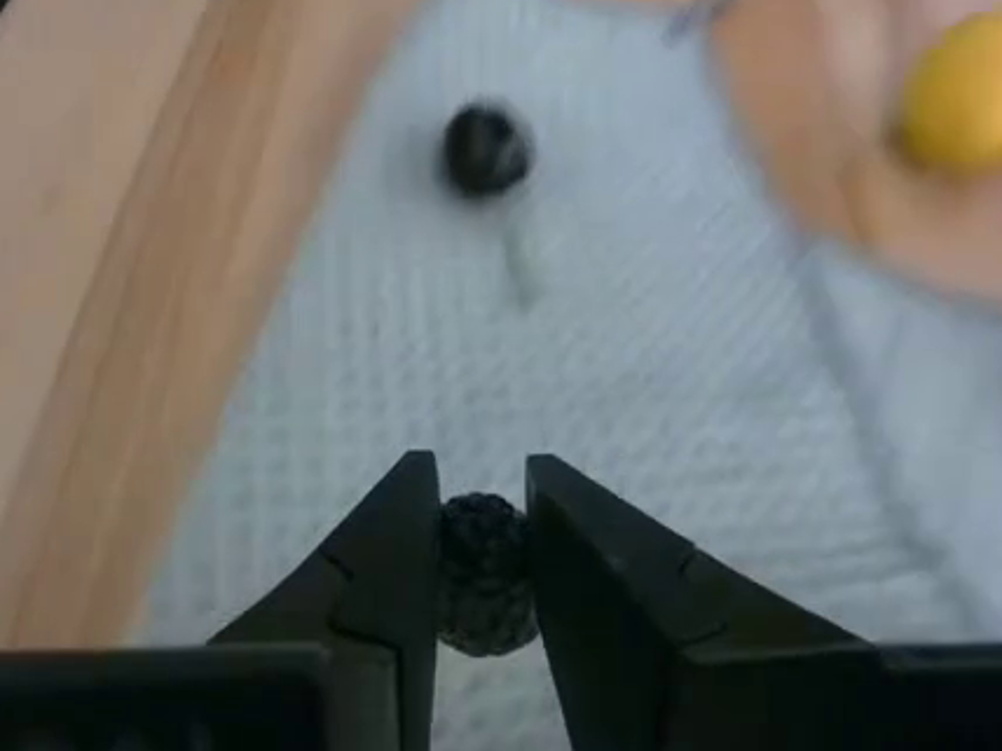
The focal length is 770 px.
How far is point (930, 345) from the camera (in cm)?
18.8
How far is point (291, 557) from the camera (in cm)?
14.4
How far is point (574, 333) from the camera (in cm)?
18.0
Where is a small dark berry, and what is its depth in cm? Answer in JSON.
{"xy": [485, 600], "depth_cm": 10.0}
